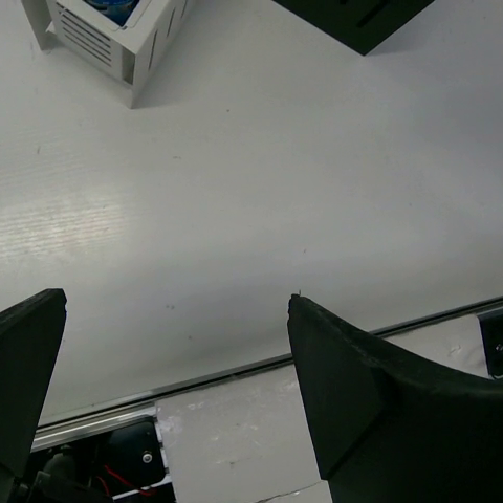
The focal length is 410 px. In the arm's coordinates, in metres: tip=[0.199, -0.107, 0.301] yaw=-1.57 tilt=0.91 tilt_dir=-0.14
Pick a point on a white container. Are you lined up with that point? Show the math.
White container: at (126, 51)
Spot straight below the gripper: (137, 275)
Error right in the picture ≈ -0.016 m
Error up in the picture ≈ 0.188 m
Picture right, in the arm's axes = (cos(yaw), sin(yaw)) = (cos(-1.57), sin(-1.57)) = (0.001, -1.000)
Picture up, in the arm's axes = (-sin(yaw), cos(yaw)) = (1.000, 0.001)
Move = error right × picture right + error up × picture up = -0.016 × (0.001, -1.000) + 0.188 × (1.000, 0.001) = (0.188, 0.016) m
Target = tip + move = (0.199, -0.107) + (0.188, 0.016) = (0.387, -0.091) m
Distance to move = √(0.188² + 0.016²) = 0.189 m
Lined up (within 0.02 m)? 0.189 ≥ 0.02, so no
